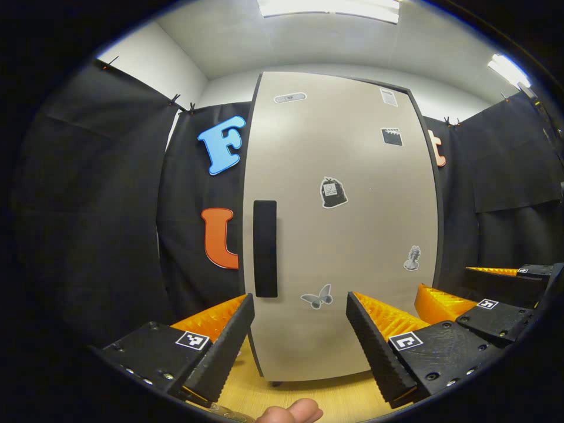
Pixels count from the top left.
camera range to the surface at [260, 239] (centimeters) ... 27
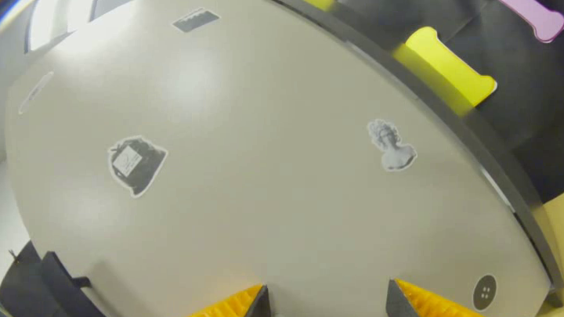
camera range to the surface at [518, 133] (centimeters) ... 42
